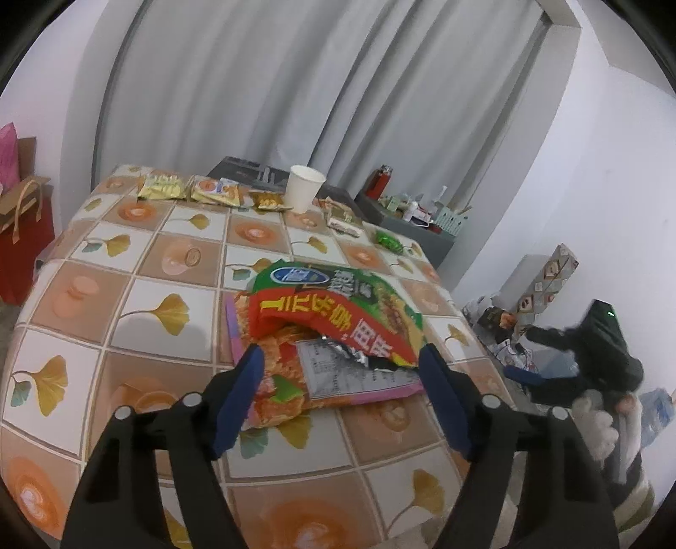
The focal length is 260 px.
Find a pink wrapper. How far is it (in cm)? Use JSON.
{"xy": [296, 380], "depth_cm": 19.0}
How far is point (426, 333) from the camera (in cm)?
34.8
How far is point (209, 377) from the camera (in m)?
0.18
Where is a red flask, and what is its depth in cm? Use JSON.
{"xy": [380, 182], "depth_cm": 126.6}
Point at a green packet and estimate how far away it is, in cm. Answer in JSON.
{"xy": [389, 241], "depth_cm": 56.5}
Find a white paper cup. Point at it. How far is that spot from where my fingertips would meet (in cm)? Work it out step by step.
Where the fingertips would meet: pixel (337, 351), depth: about 13.1 cm
White paper cup: pixel (305, 188), depth: about 47.8 cm
Forward = object depth - fingertip depth = 47.8 - 13.1 = 34.7 cm
Right of the fingertips: about -6.2 cm
Down from the fingertips: about -21.7 cm
Straight-line distance = sqrt(forward^2 + right^2 + down^2) = sqrt(34.7^2 + (-6.2)^2 + (-21.7)^2) = 41.4 cm
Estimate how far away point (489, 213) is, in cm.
131.6
